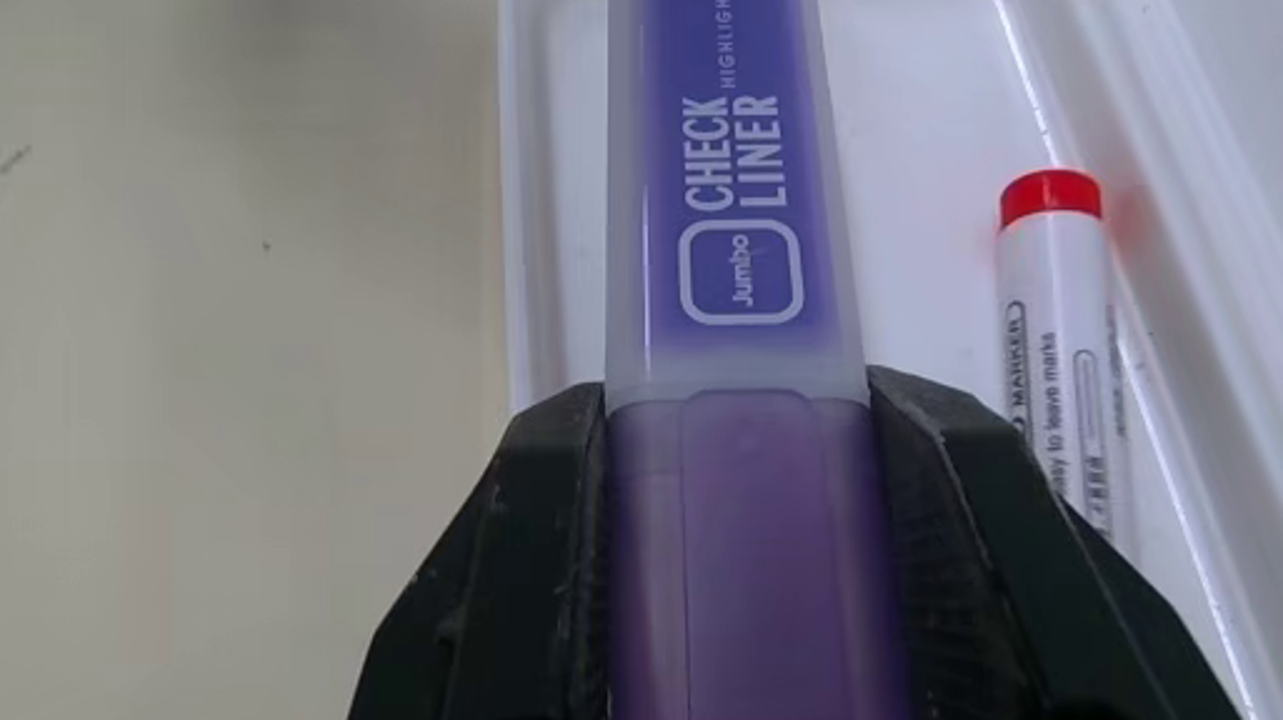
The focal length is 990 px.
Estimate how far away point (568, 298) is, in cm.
13.9
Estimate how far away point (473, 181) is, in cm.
14.8
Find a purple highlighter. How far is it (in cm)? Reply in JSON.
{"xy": [761, 693], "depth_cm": 7.9}
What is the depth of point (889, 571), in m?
0.085
